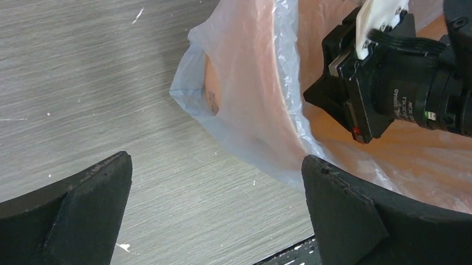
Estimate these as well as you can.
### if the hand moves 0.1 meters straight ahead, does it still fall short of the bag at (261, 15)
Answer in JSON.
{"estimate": false}

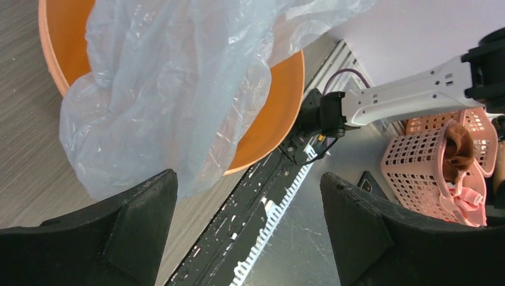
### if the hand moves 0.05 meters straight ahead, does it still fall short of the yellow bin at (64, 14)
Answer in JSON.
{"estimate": true}

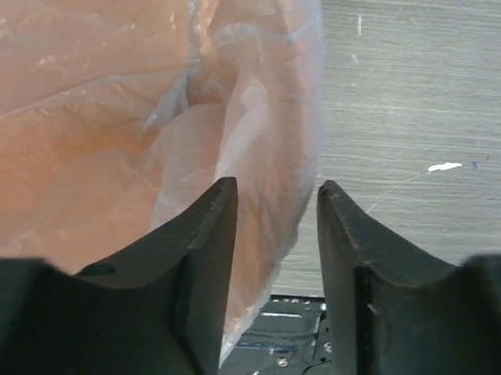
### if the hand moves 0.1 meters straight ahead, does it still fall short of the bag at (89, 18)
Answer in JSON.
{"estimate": true}

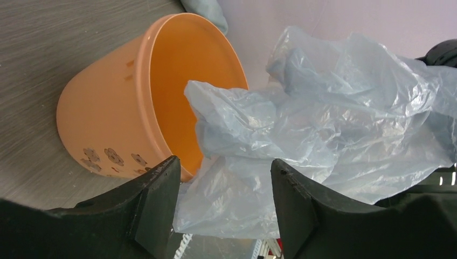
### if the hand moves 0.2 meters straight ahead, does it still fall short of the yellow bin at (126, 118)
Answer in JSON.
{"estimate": false}

